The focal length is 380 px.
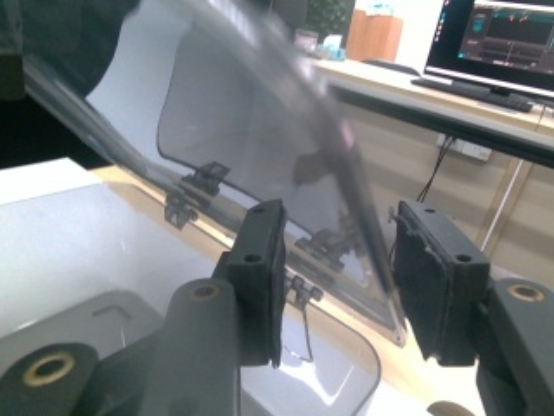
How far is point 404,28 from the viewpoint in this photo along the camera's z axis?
374.5 centimetres

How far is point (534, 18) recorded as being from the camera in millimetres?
1244

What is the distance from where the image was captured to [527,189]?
3.701 ft

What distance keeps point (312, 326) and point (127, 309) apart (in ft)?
0.567

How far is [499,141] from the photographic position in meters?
0.818

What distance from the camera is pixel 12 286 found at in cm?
26.4

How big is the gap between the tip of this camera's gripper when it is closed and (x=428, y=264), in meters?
0.036

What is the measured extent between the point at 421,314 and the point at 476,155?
125.2 centimetres

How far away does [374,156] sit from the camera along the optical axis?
139.8 centimetres

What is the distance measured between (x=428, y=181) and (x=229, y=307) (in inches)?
52.95

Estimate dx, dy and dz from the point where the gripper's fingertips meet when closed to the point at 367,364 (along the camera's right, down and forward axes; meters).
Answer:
(0.023, 0.065, 0.057)

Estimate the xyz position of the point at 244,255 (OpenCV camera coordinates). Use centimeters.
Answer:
(-0.6, 1.0, 7.8)

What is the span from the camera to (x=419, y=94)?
1211 mm

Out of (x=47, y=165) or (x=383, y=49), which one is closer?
(x=47, y=165)

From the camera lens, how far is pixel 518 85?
4.368ft

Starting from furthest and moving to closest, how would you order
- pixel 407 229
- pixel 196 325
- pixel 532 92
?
1. pixel 532 92
2. pixel 407 229
3. pixel 196 325

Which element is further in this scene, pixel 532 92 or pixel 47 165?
pixel 532 92

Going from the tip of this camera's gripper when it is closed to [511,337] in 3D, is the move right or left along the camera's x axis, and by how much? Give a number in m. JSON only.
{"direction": "right", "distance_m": 0.019}

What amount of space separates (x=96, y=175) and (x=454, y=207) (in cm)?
114.8

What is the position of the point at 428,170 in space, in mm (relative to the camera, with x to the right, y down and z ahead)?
(531, -130, 1277)

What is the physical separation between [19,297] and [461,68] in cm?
161.6

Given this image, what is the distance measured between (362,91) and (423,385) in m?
0.887

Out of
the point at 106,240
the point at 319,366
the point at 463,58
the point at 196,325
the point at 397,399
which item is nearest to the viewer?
the point at 196,325

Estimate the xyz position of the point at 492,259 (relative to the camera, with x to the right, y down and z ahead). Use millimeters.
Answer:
(759, 180, 1262)

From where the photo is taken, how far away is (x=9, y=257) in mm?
253

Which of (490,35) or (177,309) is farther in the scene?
(490,35)

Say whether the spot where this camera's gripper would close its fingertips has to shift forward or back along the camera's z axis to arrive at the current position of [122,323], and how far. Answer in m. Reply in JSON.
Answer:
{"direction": "forward", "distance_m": 0.180}
